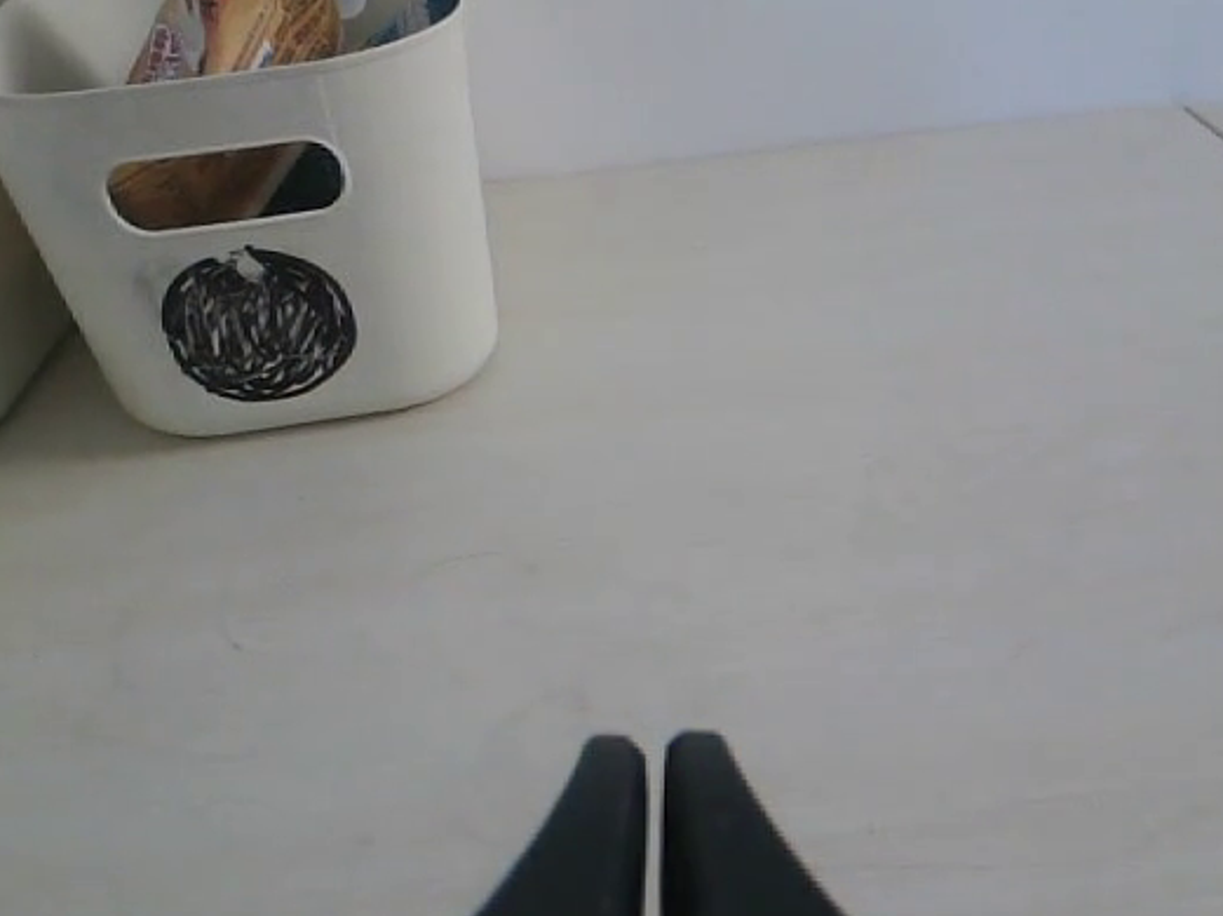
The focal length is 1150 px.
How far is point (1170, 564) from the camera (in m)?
0.374
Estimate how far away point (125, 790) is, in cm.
33.1
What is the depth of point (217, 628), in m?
0.382
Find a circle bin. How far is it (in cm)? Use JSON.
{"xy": [411, 252], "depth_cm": 43.0}
